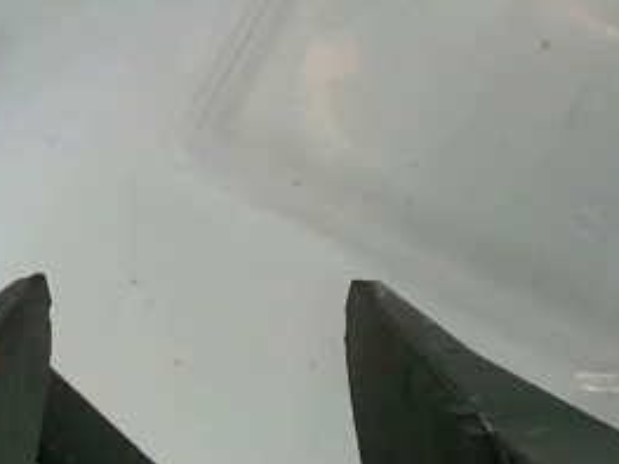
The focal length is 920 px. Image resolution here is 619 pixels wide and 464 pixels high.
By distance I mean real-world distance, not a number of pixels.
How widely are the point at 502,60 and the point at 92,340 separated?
0.238 m

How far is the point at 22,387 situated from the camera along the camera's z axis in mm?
121

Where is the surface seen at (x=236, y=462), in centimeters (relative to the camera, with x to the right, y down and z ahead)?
(-3.3, 10.1, 40.9)

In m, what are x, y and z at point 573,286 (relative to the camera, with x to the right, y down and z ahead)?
(0.099, 0.020, 0.365)

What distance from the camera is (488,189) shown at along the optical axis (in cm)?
39.0

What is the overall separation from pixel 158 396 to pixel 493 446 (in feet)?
1.204

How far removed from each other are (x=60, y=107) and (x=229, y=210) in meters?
0.137

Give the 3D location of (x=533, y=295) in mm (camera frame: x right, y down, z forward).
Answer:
(86, 24, 371)

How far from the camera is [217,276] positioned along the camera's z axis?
43.7 cm

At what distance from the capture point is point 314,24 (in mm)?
448

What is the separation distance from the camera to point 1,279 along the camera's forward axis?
0.499 metres

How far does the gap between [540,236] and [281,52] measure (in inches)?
6.21

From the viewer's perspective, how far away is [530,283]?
37.3 cm

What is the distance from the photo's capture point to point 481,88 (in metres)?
0.402

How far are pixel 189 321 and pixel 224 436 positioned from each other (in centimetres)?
5.8

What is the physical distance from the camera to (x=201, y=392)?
1.394 ft

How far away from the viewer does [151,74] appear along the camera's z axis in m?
0.486

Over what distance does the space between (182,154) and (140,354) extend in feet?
0.336
